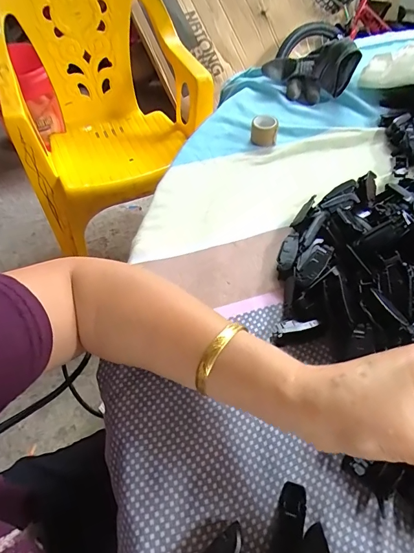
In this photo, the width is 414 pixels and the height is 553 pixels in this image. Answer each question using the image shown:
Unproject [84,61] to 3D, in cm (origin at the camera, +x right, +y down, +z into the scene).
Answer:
(-40.3, -70.6, 123.7)

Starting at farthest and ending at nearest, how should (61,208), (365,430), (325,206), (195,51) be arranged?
1. (195,51)
2. (61,208)
3. (325,206)
4. (365,430)

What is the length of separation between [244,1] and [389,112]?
5.901 feet

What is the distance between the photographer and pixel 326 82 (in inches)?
22.15

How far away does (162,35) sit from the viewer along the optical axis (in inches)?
45.11

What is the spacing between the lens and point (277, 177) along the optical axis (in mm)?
476

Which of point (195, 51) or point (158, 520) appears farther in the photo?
point (195, 51)

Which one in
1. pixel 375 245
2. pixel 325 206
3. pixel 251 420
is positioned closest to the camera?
pixel 251 420

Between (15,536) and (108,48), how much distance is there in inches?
56.15

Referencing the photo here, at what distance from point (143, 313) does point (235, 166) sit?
27.8 centimetres

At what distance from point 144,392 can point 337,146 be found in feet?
1.287

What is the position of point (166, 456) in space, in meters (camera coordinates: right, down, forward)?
(-0.029, 0.131, 0.274)

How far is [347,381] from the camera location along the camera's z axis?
197mm

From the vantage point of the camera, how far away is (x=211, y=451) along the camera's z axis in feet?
0.902

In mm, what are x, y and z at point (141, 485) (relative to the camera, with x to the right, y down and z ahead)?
(-46, 146, 264)

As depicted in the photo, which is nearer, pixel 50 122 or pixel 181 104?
pixel 181 104

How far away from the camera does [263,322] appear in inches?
13.23

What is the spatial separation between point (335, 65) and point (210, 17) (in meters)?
1.665

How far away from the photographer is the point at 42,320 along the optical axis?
25.7 cm

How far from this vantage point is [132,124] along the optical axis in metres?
1.367

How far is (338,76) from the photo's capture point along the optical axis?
53.1 centimetres

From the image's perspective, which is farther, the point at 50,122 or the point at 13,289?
the point at 50,122

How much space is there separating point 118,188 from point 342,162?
0.738m
